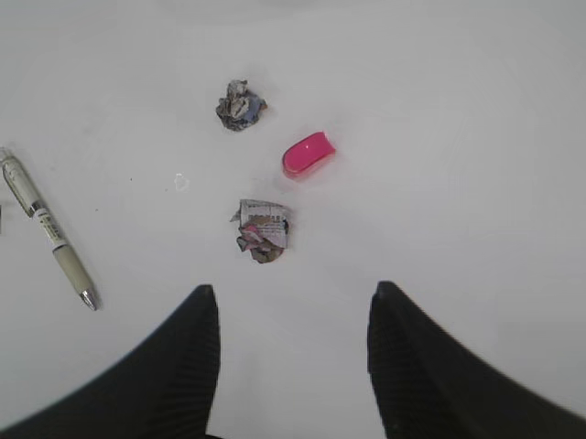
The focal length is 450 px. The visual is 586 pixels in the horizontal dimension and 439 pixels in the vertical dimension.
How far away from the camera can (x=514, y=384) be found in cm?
7.4

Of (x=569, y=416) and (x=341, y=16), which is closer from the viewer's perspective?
(x=569, y=416)

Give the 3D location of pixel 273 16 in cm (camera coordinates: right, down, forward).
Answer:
(-1.7, -14.6, 35.1)

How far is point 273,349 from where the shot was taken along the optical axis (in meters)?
0.33

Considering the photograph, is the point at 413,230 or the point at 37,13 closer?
the point at 413,230

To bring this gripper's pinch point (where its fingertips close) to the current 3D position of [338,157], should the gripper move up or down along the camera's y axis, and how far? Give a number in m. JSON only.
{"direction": "up", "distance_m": 0.060}

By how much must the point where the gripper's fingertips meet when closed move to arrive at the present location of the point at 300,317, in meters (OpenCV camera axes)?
(0.006, 0.059, 0.211)

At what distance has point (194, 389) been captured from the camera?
0.09 meters

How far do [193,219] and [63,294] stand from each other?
0.12 m

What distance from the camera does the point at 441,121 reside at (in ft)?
1.09

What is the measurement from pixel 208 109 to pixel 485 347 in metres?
0.27

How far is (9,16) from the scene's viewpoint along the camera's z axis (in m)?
0.37

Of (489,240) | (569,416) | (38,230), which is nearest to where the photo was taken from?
(569,416)

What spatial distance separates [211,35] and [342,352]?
0.26 metres

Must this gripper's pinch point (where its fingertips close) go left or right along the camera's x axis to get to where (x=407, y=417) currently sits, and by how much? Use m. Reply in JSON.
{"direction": "right", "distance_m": 0.023}

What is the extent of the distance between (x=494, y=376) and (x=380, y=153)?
269 millimetres

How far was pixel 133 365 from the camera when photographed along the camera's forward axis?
0.259 feet

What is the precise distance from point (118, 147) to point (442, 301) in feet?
0.89

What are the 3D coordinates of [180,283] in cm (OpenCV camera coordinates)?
(-8.7, 6.2, 34.3)

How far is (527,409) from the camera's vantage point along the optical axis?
0.07 meters

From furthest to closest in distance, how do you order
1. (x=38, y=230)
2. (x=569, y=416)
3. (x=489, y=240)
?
(x=38, y=230) > (x=489, y=240) > (x=569, y=416)

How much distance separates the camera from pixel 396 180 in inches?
13.11

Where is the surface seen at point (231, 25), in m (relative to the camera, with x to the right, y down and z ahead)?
(-0.050, -0.140, 0.354)

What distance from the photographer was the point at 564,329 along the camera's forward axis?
12.38 inches

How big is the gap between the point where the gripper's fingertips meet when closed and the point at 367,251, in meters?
0.22

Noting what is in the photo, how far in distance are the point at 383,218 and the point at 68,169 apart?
249 mm
